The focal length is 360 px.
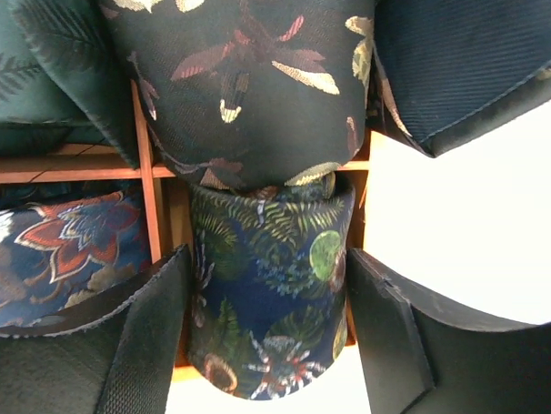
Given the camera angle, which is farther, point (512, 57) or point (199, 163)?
point (199, 163)

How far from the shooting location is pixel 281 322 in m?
0.117

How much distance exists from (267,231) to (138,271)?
0.053 m

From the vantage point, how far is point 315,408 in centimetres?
23.0

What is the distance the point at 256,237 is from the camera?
108mm

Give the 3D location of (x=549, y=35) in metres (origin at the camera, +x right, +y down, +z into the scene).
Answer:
(0.059, -0.037, 0.075)

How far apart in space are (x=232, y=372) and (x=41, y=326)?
7.2cm

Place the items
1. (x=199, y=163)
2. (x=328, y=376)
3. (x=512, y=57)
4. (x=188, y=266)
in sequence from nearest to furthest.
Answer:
(x=512, y=57)
(x=199, y=163)
(x=188, y=266)
(x=328, y=376)

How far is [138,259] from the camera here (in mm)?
128

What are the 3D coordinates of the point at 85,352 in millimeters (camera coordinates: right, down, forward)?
(-35, 27, 65)

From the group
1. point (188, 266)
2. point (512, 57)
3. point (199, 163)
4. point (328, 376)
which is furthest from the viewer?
point (328, 376)

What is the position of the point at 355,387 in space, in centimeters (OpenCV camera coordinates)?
(5.3, 11.8, 23.1)

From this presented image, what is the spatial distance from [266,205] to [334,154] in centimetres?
2.4

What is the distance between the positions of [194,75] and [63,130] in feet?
0.300

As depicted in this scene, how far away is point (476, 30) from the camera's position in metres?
0.089

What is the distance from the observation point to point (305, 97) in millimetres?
93

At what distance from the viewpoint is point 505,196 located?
21.3 centimetres

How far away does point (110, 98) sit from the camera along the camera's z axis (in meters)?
0.103

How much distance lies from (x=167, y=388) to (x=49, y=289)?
0.048 meters

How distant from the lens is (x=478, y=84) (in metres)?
0.093

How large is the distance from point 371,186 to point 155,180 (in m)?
0.082

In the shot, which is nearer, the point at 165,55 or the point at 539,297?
the point at 165,55
